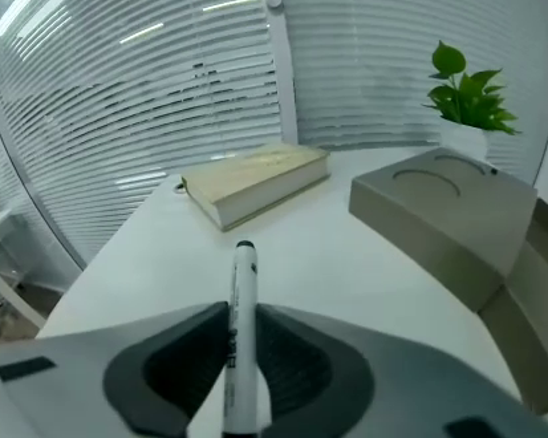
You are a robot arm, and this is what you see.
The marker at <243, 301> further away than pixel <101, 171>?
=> no
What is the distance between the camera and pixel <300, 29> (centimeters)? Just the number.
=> 31.9
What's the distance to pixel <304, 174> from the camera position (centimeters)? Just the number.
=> 31.1
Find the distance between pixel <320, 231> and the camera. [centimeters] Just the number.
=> 24.3
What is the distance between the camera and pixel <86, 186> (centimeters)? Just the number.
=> 51.7
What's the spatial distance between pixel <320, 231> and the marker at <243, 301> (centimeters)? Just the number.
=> 15.3
